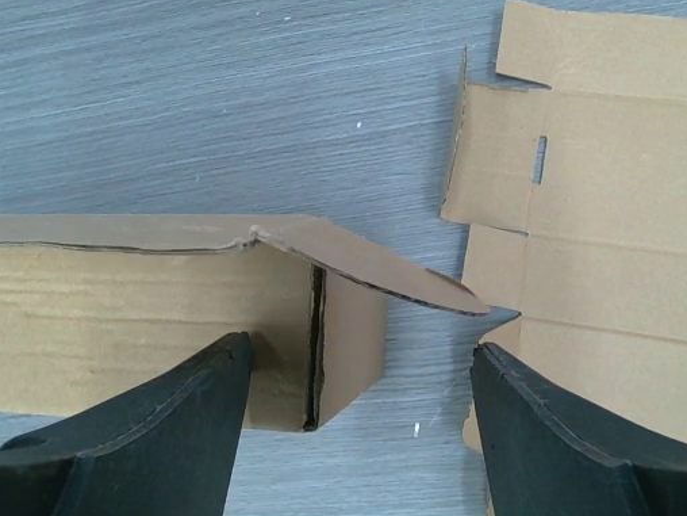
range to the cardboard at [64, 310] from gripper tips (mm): 88
